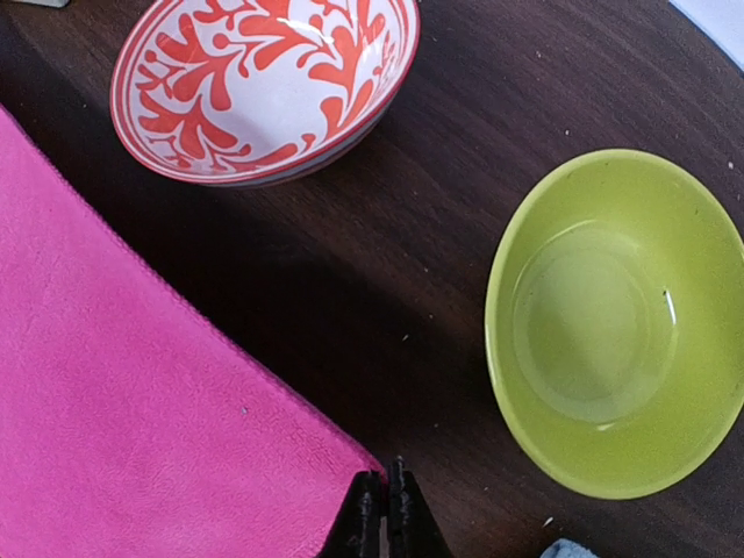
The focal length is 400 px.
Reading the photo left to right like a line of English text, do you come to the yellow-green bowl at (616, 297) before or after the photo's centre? after
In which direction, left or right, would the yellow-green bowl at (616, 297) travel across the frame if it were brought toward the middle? left
